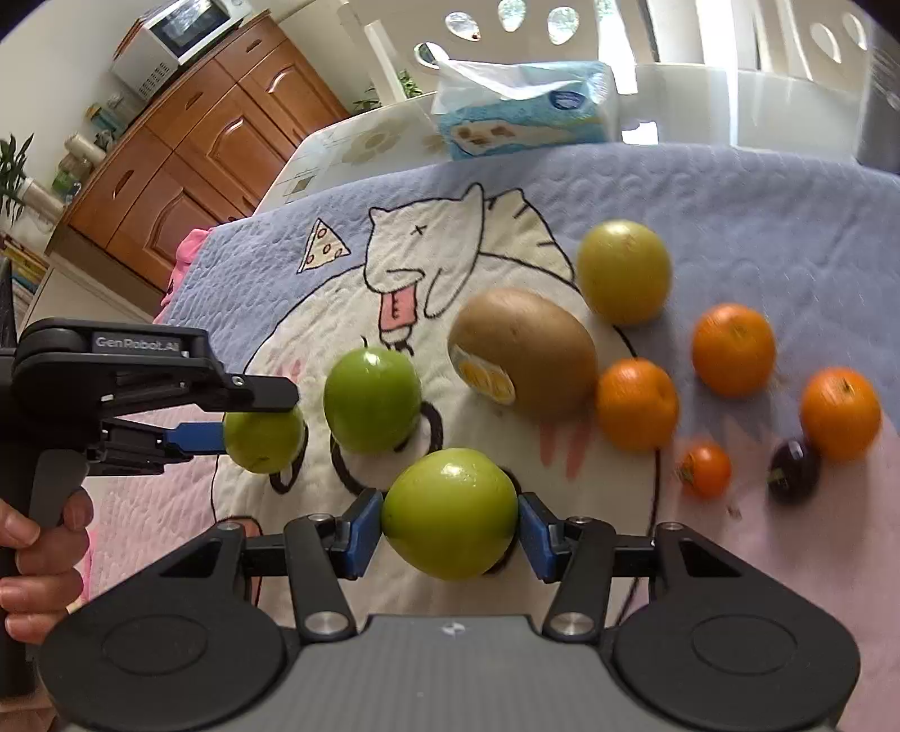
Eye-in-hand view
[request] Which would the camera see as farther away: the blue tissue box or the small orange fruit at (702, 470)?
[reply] The blue tissue box
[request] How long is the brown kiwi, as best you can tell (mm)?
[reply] 65 millimeters
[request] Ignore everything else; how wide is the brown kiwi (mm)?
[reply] 46 millimeters
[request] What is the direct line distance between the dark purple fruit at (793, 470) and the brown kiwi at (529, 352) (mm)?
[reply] 117 millimeters
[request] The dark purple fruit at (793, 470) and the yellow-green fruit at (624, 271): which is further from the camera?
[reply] The yellow-green fruit
